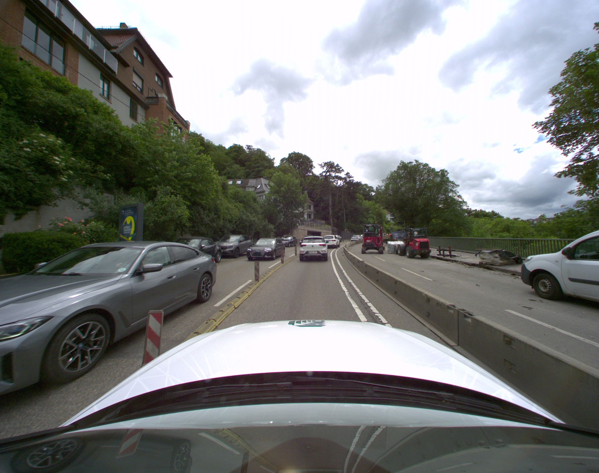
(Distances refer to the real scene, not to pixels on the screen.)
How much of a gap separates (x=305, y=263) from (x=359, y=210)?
58287 mm

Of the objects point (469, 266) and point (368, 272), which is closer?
point (368, 272)

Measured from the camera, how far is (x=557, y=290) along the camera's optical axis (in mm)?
5155

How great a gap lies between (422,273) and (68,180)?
619 inches

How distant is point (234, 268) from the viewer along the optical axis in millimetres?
11091

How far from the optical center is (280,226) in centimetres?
3866

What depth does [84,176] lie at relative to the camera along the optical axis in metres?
11.4

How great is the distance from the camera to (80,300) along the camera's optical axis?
8.70 ft

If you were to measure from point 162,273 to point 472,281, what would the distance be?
8769 millimetres

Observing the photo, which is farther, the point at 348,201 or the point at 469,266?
the point at 348,201

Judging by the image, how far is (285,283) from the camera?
24.5 feet

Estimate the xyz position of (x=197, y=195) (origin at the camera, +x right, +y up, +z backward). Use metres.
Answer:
(-7.25, 2.71, -15.33)

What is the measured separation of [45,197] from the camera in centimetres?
1007

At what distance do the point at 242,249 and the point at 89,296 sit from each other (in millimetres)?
14109

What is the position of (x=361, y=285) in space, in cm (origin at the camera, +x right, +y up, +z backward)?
(180, -154, -695)

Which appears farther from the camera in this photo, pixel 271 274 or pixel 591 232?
pixel 271 274

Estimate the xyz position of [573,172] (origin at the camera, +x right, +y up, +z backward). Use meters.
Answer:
(10.69, 2.44, -8.89)

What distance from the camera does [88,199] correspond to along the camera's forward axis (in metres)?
12.1

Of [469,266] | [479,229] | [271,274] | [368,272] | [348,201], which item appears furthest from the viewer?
[348,201]

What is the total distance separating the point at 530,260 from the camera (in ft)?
18.9

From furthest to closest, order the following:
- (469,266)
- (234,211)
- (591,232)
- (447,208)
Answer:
(447,208), (234,211), (469,266), (591,232)

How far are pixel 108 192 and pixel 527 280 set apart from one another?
1926cm

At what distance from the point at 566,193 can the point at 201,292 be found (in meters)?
17.9
